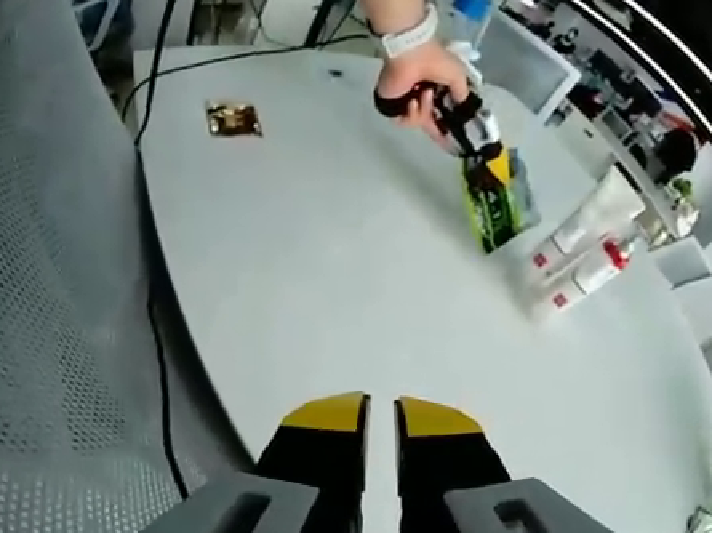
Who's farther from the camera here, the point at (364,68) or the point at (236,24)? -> The point at (236,24).
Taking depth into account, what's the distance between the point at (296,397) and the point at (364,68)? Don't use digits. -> Fifty-nine centimetres.
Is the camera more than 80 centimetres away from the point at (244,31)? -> Yep.
